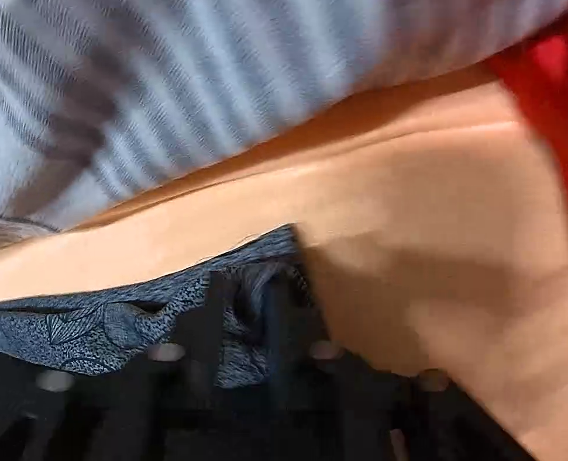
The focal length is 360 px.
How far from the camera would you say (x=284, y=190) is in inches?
6.95

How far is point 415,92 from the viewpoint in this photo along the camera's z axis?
0.509ft

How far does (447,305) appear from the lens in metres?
0.148

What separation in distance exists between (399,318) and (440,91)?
0.106 meters

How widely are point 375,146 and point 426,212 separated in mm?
38

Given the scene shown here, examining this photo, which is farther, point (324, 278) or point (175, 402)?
point (324, 278)

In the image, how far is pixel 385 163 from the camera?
0.528 ft

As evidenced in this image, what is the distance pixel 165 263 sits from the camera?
0.195m

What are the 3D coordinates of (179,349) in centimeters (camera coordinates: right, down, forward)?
(-2.6, 3.1, 8.8)

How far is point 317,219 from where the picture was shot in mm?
170

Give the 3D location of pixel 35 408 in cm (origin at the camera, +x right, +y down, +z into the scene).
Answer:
(-5.3, 4.2, 6.0)

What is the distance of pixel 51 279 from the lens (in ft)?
0.752

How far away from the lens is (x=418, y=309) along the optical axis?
0.498 feet

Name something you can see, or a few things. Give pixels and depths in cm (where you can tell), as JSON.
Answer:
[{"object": "patterned fabric", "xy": [109, 330]}, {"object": "peach sheet", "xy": [425, 214], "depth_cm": 15.4}]

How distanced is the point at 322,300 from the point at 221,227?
0.208ft

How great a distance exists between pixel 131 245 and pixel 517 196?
20.9cm
